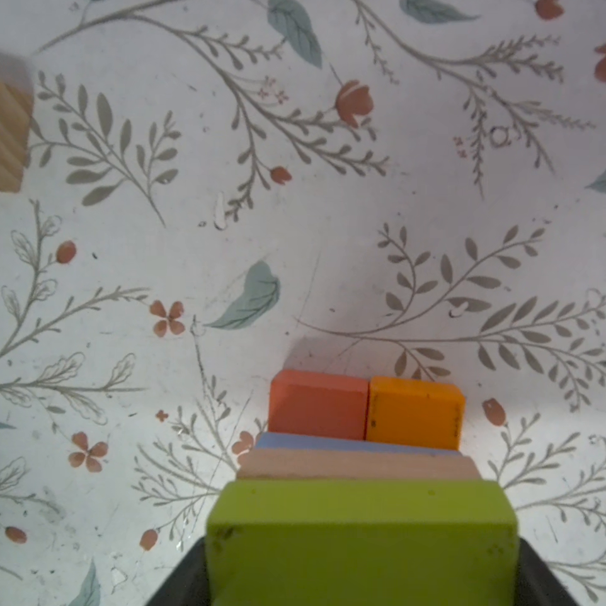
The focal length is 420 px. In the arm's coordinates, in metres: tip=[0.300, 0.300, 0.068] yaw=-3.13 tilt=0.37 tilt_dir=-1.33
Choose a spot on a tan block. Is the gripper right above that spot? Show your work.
Tan block: at (352, 465)
Spot straight below the gripper: (358, 563)
Gap right in the image ≈ -0.003 m
Gap up in the image ≈ 0.015 m
Image right, in the arm's axes = (cos(yaw), sin(yaw)) = (cos(-3.13), sin(-3.13)) = (-1.000, -0.012)
Image up, in the arm's axes = (-sin(yaw), cos(yaw)) = (0.012, -1.000)
Move = gap right × image right + gap up × image up = -0.003 × (-1.000, -0.012) + 0.015 × (0.012, -1.000) = (0.003, -0.015) m
Target = tip + move = (0.300, 0.300) + (0.003, -0.015) = (0.303, 0.285) m
Length of the move = √(0.003² + (-0.015)²) = 0.015 m
Lined up (within 0.02 m)? 0.015 < 0.02, so yes
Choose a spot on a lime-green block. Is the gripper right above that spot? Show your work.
Lime-green block: at (360, 594)
Spot straight below the gripper: (358, 563)
Gap right in the image ≈ 0.002 m
Gap up in the image ≈ 0.002 m
Image right, in the arm's axes = (cos(yaw), sin(yaw)) = (cos(-3.13), sin(-3.13)) = (-1.000, -0.012)
Image up, in the arm's axes = (-sin(yaw), cos(yaw)) = (0.012, -1.000)
Move = gap right × image right + gap up × image up = 0.002 × (-1.000, -0.012) + 0.002 × (0.012, -1.000) = (-0.002, -0.002) m
Target = tip + move = (0.300, 0.300) + (-0.002, -0.002) = (0.298, 0.298) m
Length of the move = √((-0.002)² + (-0.002)²) = 0.003 m
Lined up (within 0.02 m)? 0.003 < 0.02, so yes
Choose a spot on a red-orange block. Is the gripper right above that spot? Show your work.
Red-orange block: at (317, 404)
Spot straight below the gripper: (358, 563)
Gap right in the image ≈ -0.015 m
Gap up in the image ≈ 0.023 m
Image right, in the arm's axes = (cos(yaw), sin(yaw)) = (cos(-3.13), sin(-3.13)) = (-1.000, -0.012)
Image up, in the arm's axes = (-sin(yaw), cos(yaw)) = (0.012, -1.000)
Move = gap right × image right + gap up × image up = -0.015 × (-1.000, -0.012) + 0.023 × (0.012, -1.000) = (0.015, -0.023) m
Target = tip + move = (0.300, 0.300) + (0.015, -0.023) = (0.315, 0.277) m
Length of the move = √(0.015² + (-0.023)²) = 0.027 m
Lined up (within 0.02 m)? 0.027 ≥ 0.02, so no
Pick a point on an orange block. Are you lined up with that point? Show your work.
Orange block: at (413, 412)
Spot straight below the gripper: (358, 563)
Gap right in the image ≈ 0.013 m
Gap up in the image ≈ 0.021 m
Image right, in the arm's axes = (cos(yaw), sin(yaw)) = (cos(-3.13), sin(-3.13)) = (-1.000, -0.012)
Image up, in the arm's axes = (-sin(yaw), cos(yaw)) = (0.012, -1.000)
Move = gap right × image right + gap up × image up = 0.013 × (-1.000, -0.012) + 0.021 × (0.012, -1.000) = (-0.013, -0.021) m
Target = tip + move = (0.300, 0.300) + (-0.013, -0.021) = (0.287, 0.279) m
Length of the move = √((-0.013)² + (-0.021)²) = 0.025 m
Lined up (within 0.02 m)? 0.025 ≥ 0.02, so no
